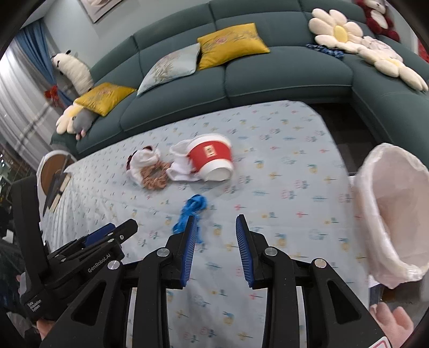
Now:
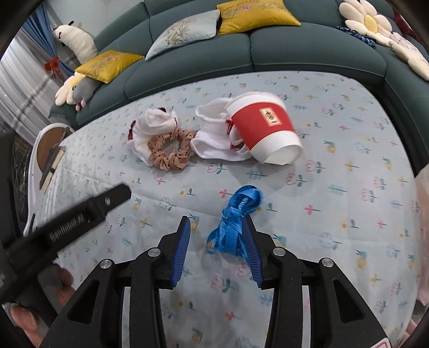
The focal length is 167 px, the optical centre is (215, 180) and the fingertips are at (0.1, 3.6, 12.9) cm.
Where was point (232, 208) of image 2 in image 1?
[186, 207]
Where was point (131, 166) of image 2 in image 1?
[130, 188]
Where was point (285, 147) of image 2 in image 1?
[214, 169]
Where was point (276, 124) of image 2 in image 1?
[212, 155]
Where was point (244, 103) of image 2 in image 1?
[196, 143]
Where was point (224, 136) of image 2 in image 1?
[187, 165]
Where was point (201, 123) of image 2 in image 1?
[174, 157]
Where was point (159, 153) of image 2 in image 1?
[148, 178]
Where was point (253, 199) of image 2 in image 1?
[199, 202]
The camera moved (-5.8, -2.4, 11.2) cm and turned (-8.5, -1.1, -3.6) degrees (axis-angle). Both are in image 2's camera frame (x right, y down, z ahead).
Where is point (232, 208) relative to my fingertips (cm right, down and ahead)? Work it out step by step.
In image 1: (186, 207)
Lens distortion: small
With the camera's turn undone = (186, 207) rotated by (8.5, 1.1, 3.6) degrees = (189, 180)
Disparity in x = 189 - 232 = -43 px
Pixels from centre = 189 - 215 = -26 px
Depth = (focal length * move right - pixels from centre * move ahead) / disparity = (167 * (-5.8) - (-26) * 11.2) / (-43) = (-968.6 - (-291.2)) / (-43) = -677.4 / (-43) = 15.8 cm
Right of the camera = (x - centre x) * depth / focal length = (232 - 215) * 15.8 / 167 = 1.6 cm
Down from the camera = (y - centre y) * depth / focal length = (208 - 180) * 15.8 / 167 = 2.6 cm
From the fingertips = (right, down, depth) - fingertips = (1.6, 2.6, 15.8) - (0.1, 3.6, 12.9) = (1.5, -1.0, 2.9) cm
Between the fingers? no
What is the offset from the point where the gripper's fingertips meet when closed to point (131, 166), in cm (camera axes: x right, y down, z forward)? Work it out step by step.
In image 1: (130, 188)
Lens distortion: small
With the camera's turn undone = (130, 188) rotated by (8.5, 1.1, 3.6) degrees = (134, 158)
Disparity in y = 158 - 166 = -8 px, too small to triangulate
Depth by eye ~ 26.5 cm
Right of the camera ~ -14.7 cm
Down from the camera ~ -2.3 cm
From the fingertips = (right, down, depth) - fingertips = (-14.7, -2.3, 26.5) - (0.1, 3.6, 12.9) = (-14.8, -5.9, 13.6) cm
Between the fingers? no
